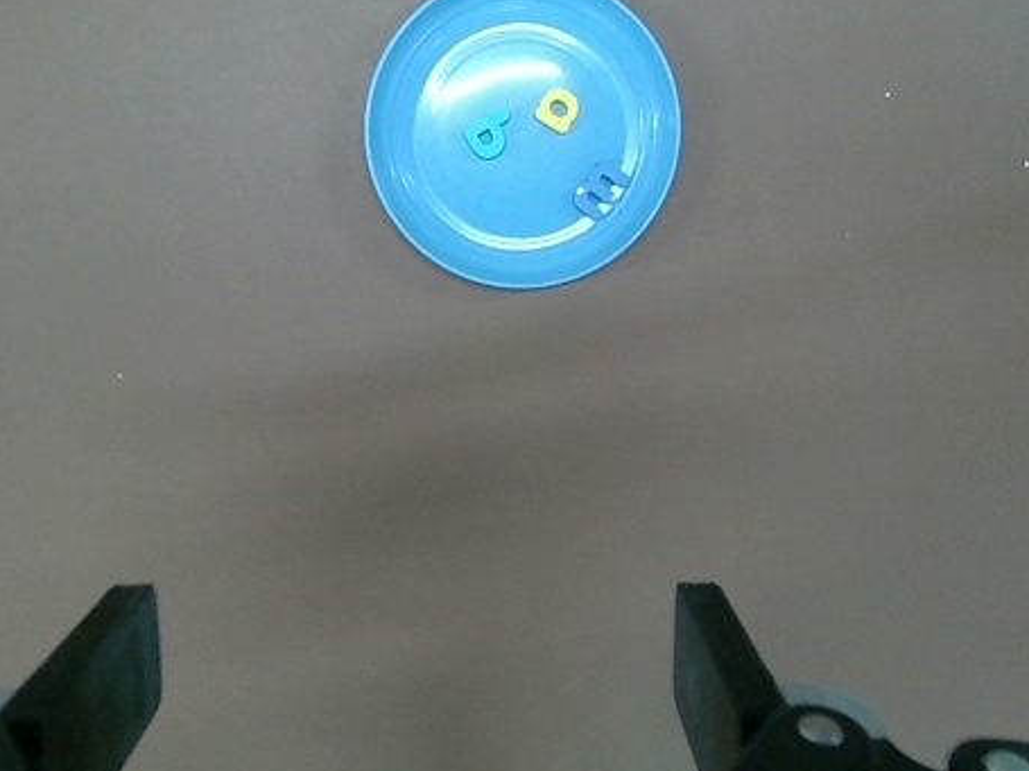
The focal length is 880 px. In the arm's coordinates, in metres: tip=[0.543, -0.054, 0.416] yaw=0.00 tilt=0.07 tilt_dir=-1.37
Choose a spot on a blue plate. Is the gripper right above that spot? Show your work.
Blue plate: at (435, 204)
Going straight down, the gripper lands at: (450, 271)
Error right in the picture ≈ -0.009 m
Error up in the picture ≈ 0.042 m
Picture right, in the arm's axes = (cos(yaw), sin(yaw)) = (cos(0.00), sin(0.00)) = (1.000, 0.000)
Picture up, in the arm's axes = (-sin(yaw), cos(yaw)) = (0.000, 1.000)
Move = error right × picture right + error up × picture up = -0.009 × (1.000, 0.000) + 0.042 × (0.000, 1.000) = (-0.009, 0.042) m
New position = tip + move = (0.543, -0.054) + (-0.009, 0.042) = (0.534, -0.012) m
Distance to move = √((-0.009)² + 0.042²) = 0.043 m
Lined up (within 0.02 m)? 0.043 ≥ 0.02, so no
